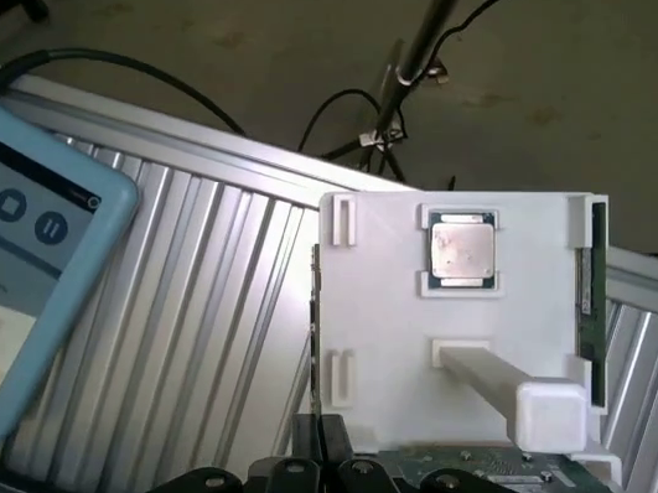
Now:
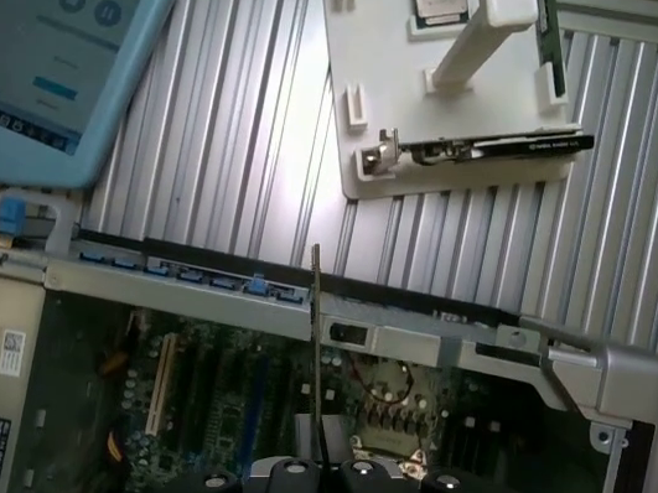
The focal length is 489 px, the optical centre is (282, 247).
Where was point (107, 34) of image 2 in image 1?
[48, 254]
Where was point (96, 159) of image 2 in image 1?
[18, 410]
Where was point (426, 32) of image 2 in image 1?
[439, 295]
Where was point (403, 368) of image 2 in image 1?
out of view
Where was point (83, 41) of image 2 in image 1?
[18, 259]
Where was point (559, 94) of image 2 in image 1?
[596, 404]
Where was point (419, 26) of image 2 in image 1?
[431, 286]
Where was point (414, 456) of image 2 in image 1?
out of view
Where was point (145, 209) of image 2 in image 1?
[79, 455]
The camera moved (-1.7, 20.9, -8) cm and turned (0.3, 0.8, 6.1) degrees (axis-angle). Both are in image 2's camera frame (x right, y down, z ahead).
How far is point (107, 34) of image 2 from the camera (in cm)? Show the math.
Match in image 1: (48, 254)
Lens distortion: small
Corrected for the turn = (48, 254) rotated by (-0.3, -0.8, -6.1) degrees = (42, 282)
Shift in y = 282 − 34 = 248 px
Pixels from centre = 282 − 247 = 35 px
Depth = (focal length × move down − pixels from centre × move ahead) / shift = (489 × 20.9 − 35 × (-8)) / 248 = (10220.1 − (-280)) / 248 = 10500.1 / 248 = 42.3 cm
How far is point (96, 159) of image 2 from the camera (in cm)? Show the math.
Match in image 1: (18, 410)
Lens distortion: small
Corrected for the turn = (18, 410) rotated by (-0.3, -0.8, -6.1) degrees = (28, 442)
Shift in y = 442 − 159 = 283 px
Pixels from centre = 442 − 247 = 195 px
Depth = (focal length × move down − pixels from centre × move ahead) / shift = (489 × 20.9 − 195 × (-8)) / 283 = (10220.1 − (-1560)) / 283 = 11780.1 / 283 = 41.6 cm
